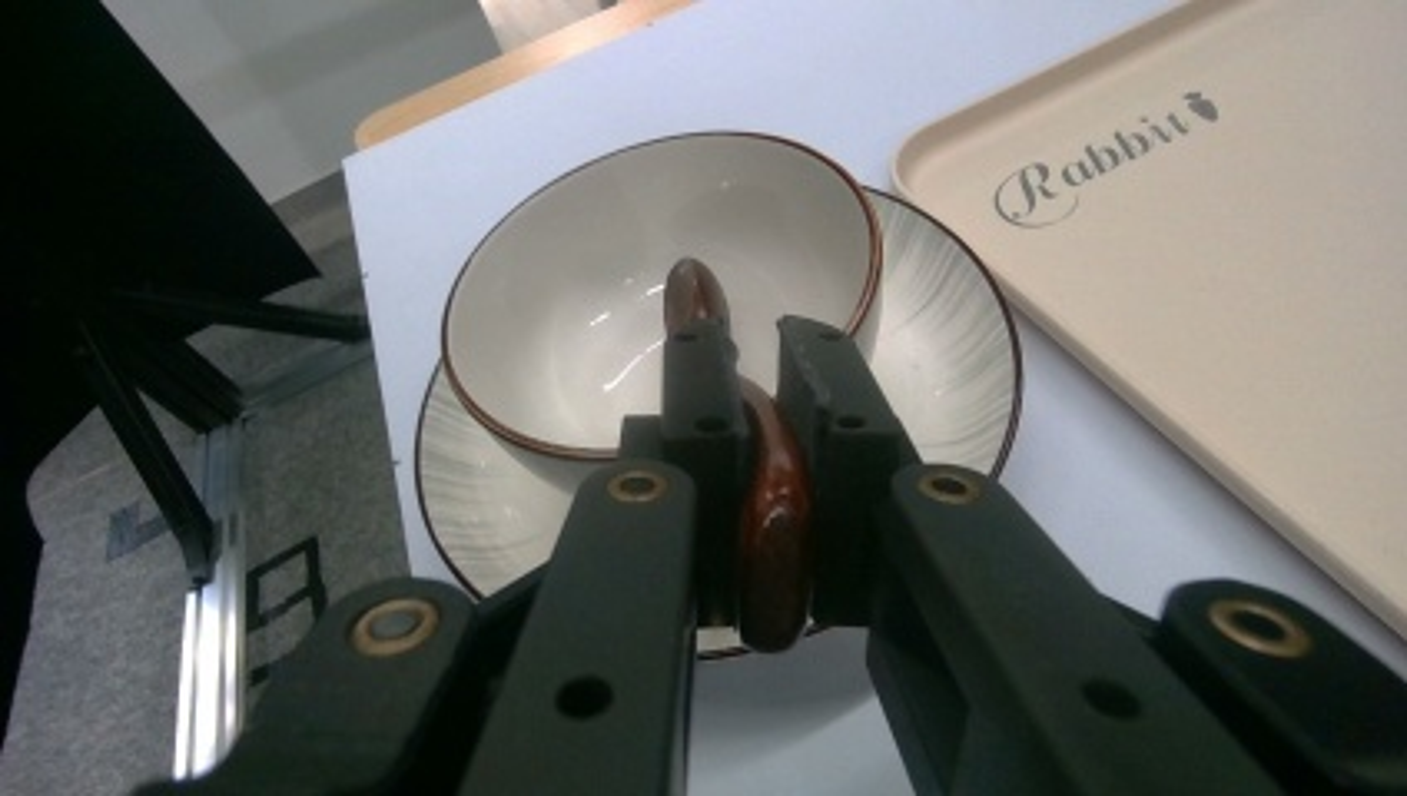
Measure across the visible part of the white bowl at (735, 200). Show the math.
Physical size ~ 11.5 cm
Edges: (448, 378), (860, 193)
Size in pixels = sqrt((860 - 448)**2 + (378 - 193)**2) = 452 px
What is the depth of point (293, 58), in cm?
153.2
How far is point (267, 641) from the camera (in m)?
1.033
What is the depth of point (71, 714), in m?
1.029
